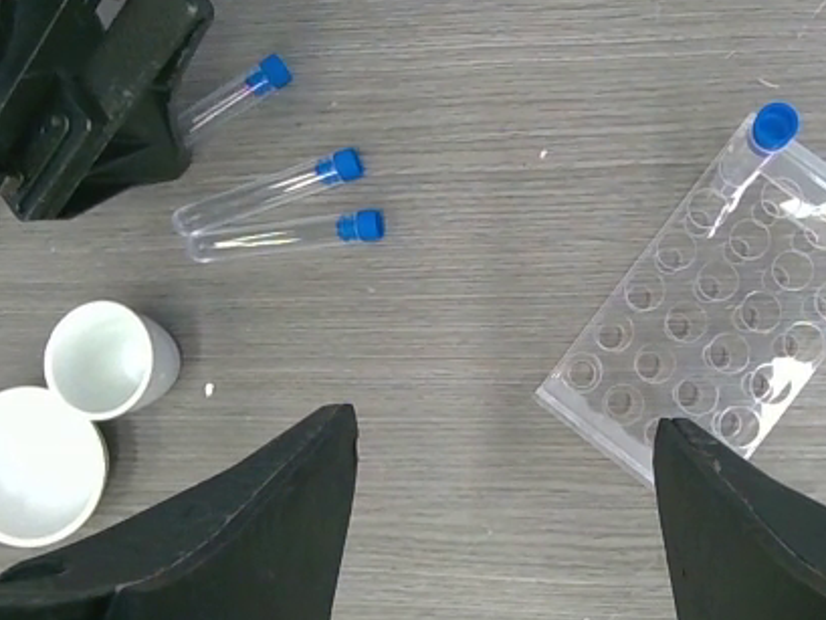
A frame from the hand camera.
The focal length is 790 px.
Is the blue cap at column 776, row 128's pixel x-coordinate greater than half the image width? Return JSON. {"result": "yes"}
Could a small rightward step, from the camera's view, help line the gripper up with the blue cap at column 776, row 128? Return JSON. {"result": "yes"}
